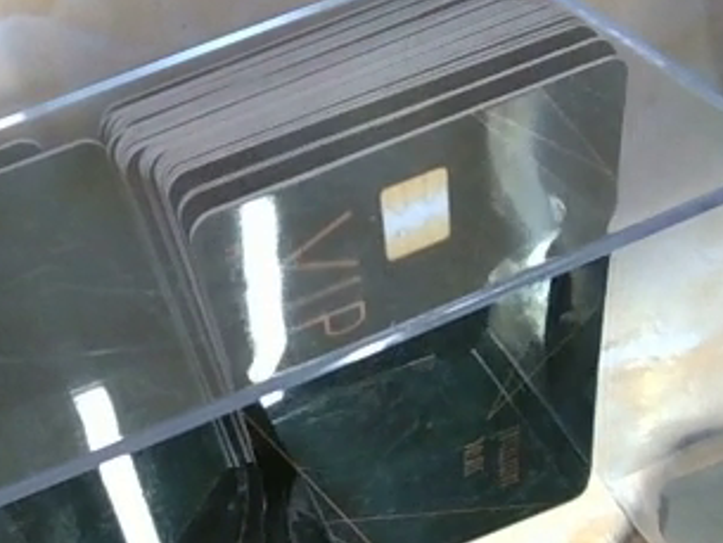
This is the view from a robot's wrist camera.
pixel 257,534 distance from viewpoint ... 11 cm.
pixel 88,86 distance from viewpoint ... 13 cm.
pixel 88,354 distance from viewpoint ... 12 cm.
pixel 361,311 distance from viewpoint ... 12 cm.
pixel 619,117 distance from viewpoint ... 12 cm.
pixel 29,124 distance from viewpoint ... 13 cm.
